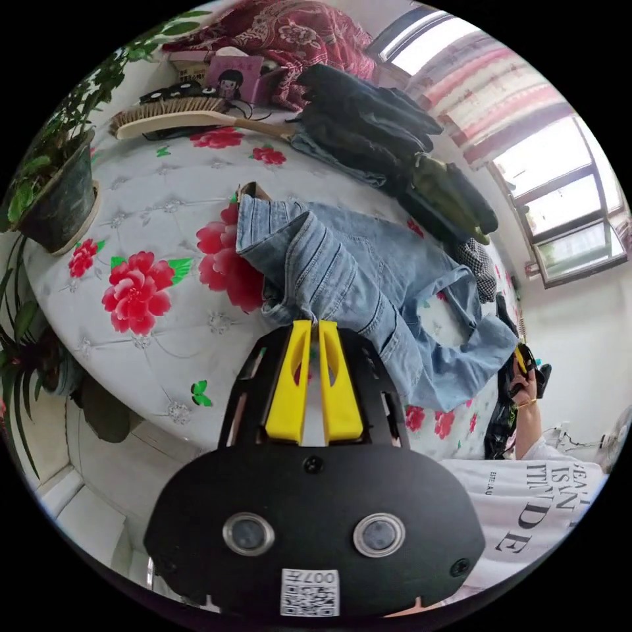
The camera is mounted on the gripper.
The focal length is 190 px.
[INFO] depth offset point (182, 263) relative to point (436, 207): -24.6 cm.
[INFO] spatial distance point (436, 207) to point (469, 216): 12.4 cm.
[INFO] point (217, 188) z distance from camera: 30.0 cm.
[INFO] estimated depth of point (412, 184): 48.7 cm.
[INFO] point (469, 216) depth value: 44.4 cm.
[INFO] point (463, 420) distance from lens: 53.2 cm.
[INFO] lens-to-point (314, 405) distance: 30.6 cm.
